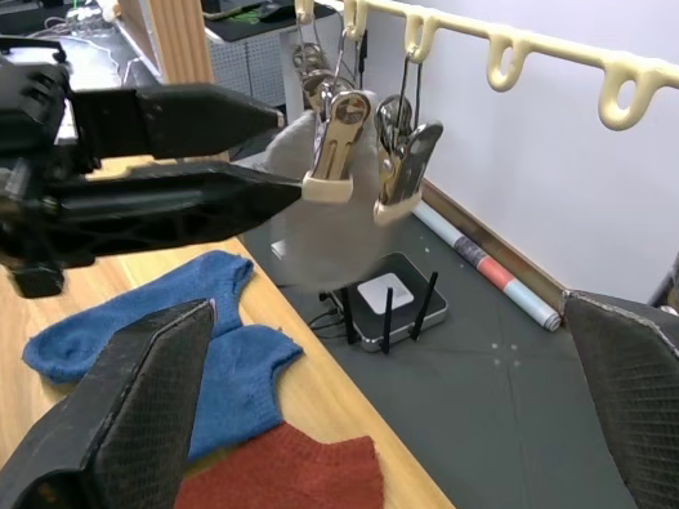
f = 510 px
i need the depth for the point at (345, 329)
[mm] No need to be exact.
1155 millimetres

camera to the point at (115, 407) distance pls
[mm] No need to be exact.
64 millimetres

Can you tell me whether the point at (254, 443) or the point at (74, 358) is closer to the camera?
the point at (254, 443)

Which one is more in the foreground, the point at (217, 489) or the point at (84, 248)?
the point at (84, 248)

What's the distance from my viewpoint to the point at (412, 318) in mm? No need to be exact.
1152 millimetres

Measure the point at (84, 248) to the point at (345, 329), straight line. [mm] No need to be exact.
1030 millimetres

